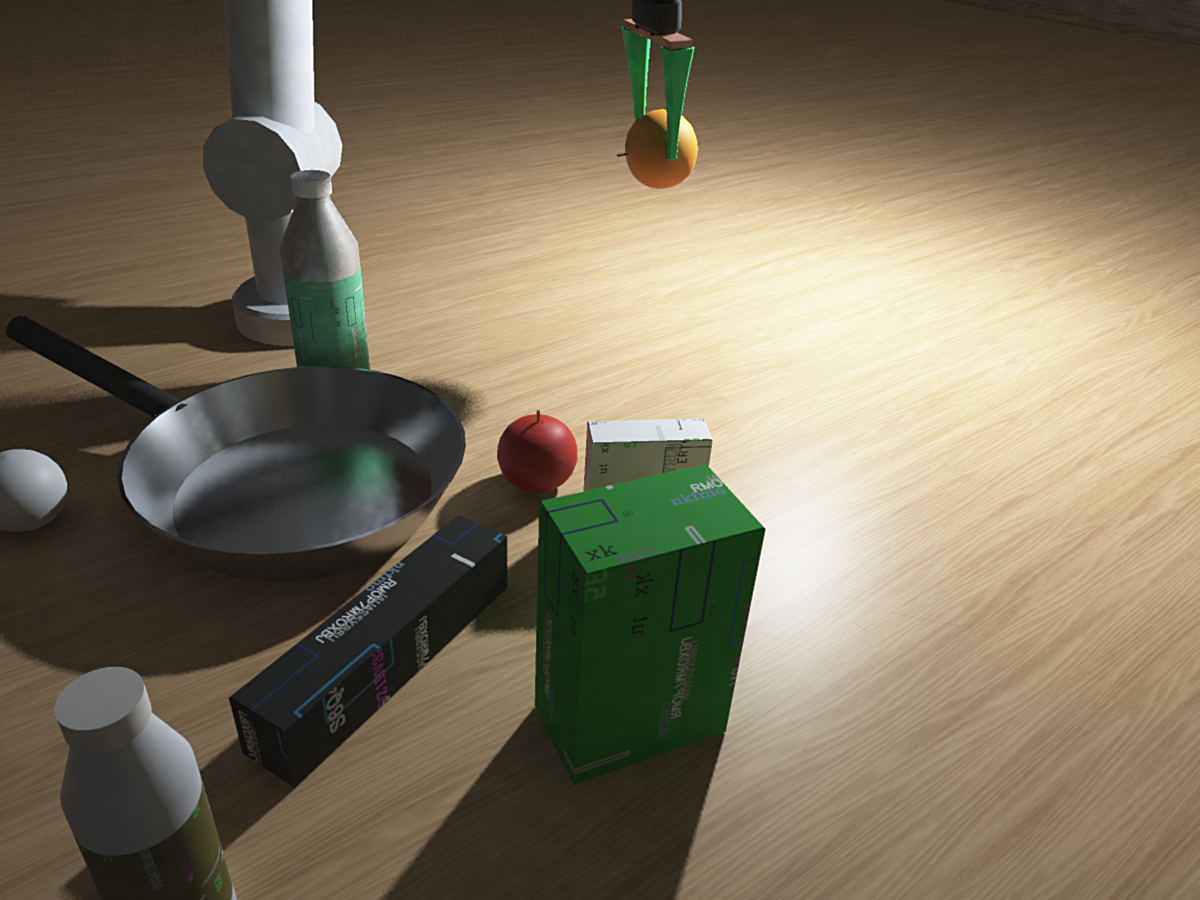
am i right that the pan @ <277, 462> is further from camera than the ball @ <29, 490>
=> yep
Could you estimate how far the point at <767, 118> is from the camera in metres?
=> 1.705m, roughly.
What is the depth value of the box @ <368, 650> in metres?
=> Somewhere near 0.510m.
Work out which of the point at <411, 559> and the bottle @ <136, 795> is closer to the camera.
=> The bottle @ <136, 795>, by the look of it.
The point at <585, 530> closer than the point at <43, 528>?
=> yep
